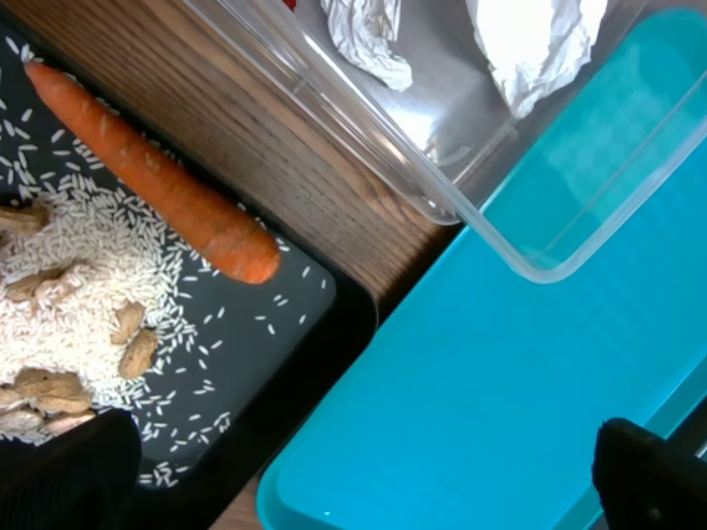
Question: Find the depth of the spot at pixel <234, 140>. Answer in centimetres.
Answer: 23.3 centimetres

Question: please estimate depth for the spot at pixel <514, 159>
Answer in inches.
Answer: 10.5 inches

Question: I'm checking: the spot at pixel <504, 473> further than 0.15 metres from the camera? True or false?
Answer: true

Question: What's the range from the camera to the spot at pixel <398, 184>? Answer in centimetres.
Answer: 26.3 centimetres

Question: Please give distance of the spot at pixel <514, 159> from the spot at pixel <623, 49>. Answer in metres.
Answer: 0.090 metres

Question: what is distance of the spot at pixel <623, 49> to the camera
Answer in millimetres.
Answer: 266 millimetres

